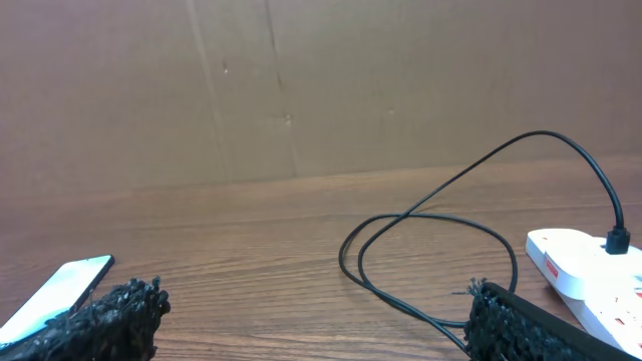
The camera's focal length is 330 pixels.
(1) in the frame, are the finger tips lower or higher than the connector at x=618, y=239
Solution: lower
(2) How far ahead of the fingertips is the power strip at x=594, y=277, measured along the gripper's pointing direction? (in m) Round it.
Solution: 0.13 m
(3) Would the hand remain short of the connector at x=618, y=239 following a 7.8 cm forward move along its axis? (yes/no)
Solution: yes
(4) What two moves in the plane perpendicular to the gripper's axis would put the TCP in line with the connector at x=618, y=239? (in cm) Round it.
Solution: 24 cm right; 8 cm down
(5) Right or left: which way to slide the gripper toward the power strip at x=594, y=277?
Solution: right
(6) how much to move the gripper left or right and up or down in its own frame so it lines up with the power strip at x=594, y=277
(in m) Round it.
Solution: 0.22 m right; 0.11 m down
